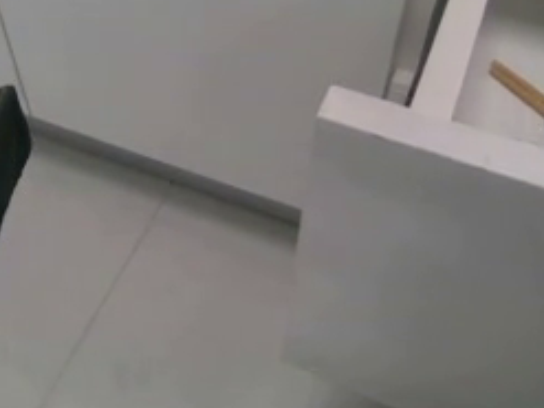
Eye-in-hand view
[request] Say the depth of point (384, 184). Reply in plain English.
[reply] The distance between the camera and point (384, 184) comes out to 25.9 cm.
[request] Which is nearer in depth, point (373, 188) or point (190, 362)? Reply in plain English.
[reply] Comparing how far point (373, 188) and point (190, 362) are from the camera, the nearer is point (373, 188).
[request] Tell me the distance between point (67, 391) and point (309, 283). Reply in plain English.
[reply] Straight-line distance, point (67, 391) to point (309, 283): 44.3 cm.
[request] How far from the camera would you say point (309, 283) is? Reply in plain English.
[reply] Along the camera's viewing axis, point (309, 283) is 32.9 cm out.
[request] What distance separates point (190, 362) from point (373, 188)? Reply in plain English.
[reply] Taking depth into account, point (190, 362) and point (373, 188) are 48.9 cm apart.
